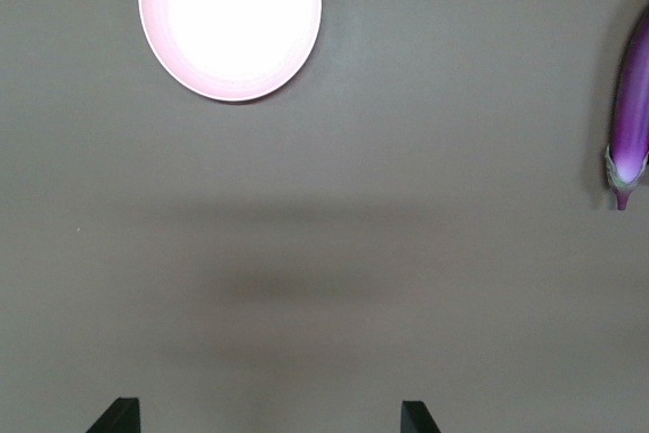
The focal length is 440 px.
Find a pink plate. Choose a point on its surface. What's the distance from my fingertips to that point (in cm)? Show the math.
Where the fingertips would meet: at (272, 408), depth ≈ 16.4 cm
Pink plate: at (232, 27), depth ≈ 49.3 cm
Forward = object depth − fingertip depth = 49.3 − 16.4 = 32.9 cm
Right of the fingertips ≈ -6.6 cm
Down from the fingertips ≈ -30.1 cm
Distance = √(forward² + right² + down²) = √(32.9² + (-6.6)² + (-30.1)²) = 45.1 cm
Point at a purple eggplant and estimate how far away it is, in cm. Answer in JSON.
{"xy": [640, 82], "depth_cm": 48.5}
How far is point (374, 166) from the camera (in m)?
0.544
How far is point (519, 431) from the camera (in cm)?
65.9
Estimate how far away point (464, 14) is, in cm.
49.4
